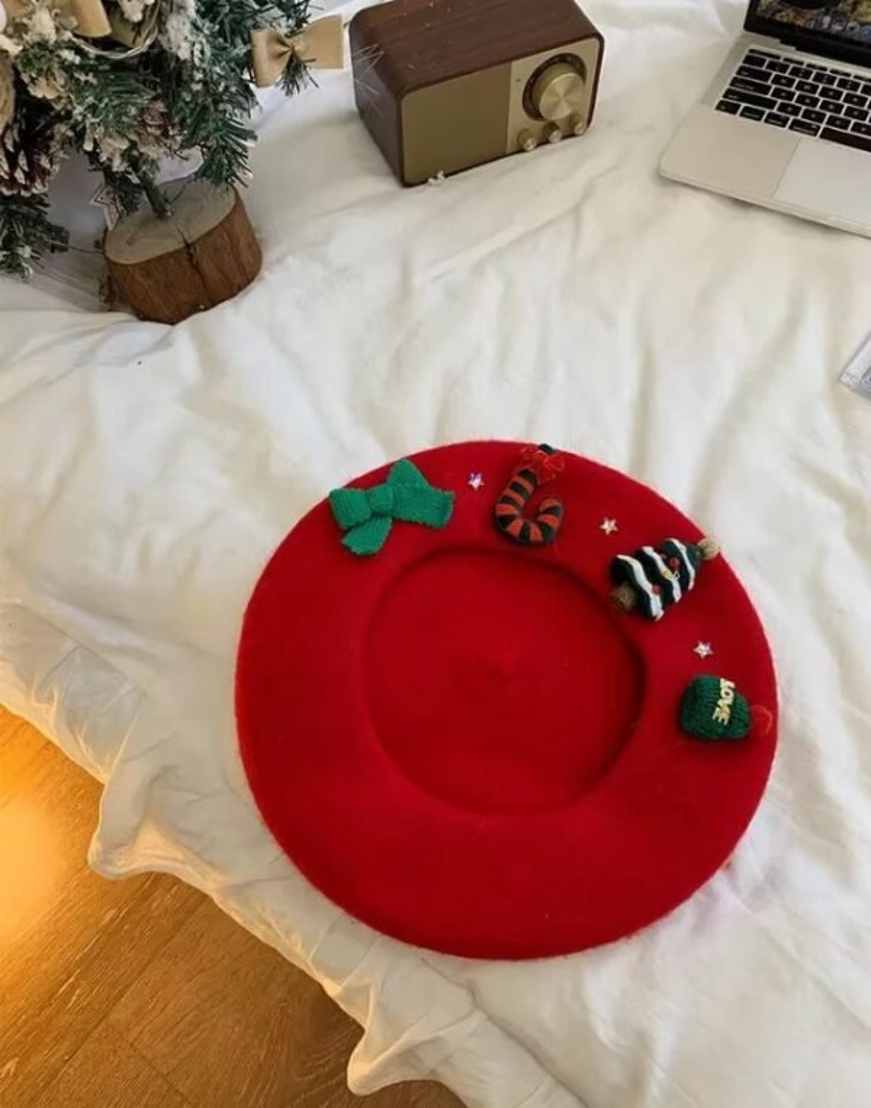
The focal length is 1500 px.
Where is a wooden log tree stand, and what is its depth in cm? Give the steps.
Pixel: (183, 253)
Edge pixels: (113, 285), (250, 222)
Apparent size = √((250 − 113)² + (285 − 222)²) = 151 px
Physical size ≈ 11.6 cm
Depth = focal length × physical size ÷ apparent size = 1500 × 11.6 ÷ 151 = 115.2 cm
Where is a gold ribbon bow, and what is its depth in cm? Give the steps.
Pixel: (299, 47)
Edge pixels: (251, 61), (343, 37)
Apparent size = √((343 − 251)² + (61 − 37)²) = 95 px
Physical size ≈ 6.7 cm
Depth = focal length × physical size ÷ apparent size = 1500 × 6.7 ÷ 95 = 105.8 cm
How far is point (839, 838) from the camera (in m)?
0.963
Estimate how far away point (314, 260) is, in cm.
120.8
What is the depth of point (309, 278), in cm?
119.9
